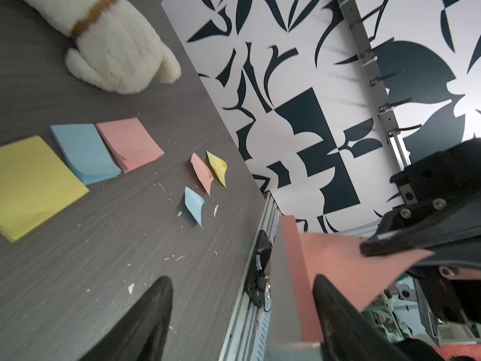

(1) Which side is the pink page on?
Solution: left
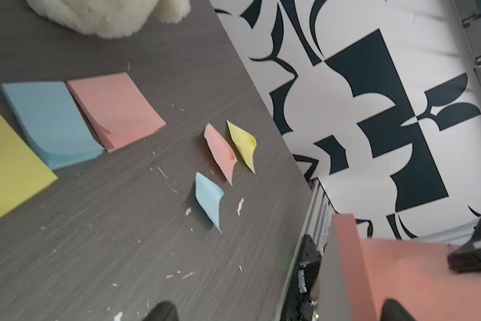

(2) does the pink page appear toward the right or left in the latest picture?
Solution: left
